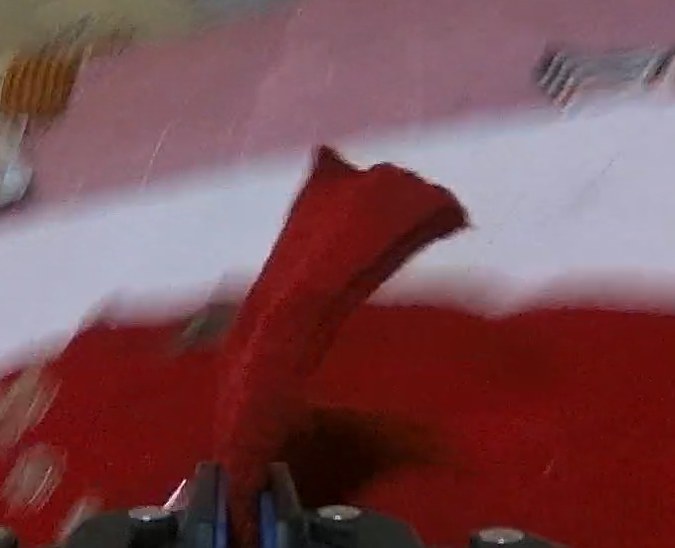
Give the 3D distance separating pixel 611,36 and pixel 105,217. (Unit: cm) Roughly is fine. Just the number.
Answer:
89
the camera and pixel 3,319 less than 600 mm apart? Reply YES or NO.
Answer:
YES
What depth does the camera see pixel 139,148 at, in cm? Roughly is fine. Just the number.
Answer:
140
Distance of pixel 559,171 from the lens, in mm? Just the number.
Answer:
390
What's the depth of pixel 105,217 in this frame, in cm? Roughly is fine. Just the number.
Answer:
49
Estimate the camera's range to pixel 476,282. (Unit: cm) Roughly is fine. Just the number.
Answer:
34
